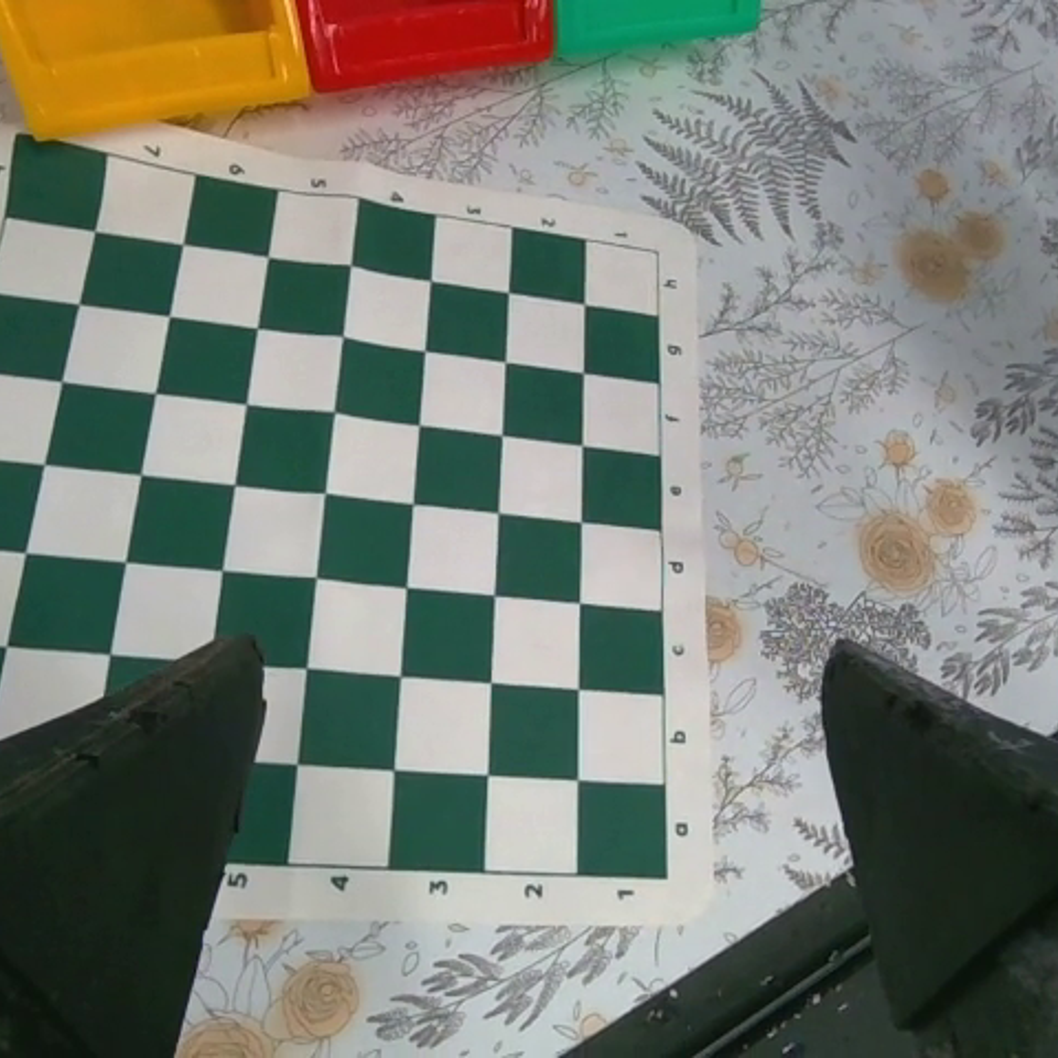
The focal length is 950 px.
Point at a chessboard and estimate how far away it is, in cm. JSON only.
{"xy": [300, 402], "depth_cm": 40.8}
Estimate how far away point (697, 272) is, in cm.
47.5
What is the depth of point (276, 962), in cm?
34.1
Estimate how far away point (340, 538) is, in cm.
39.3
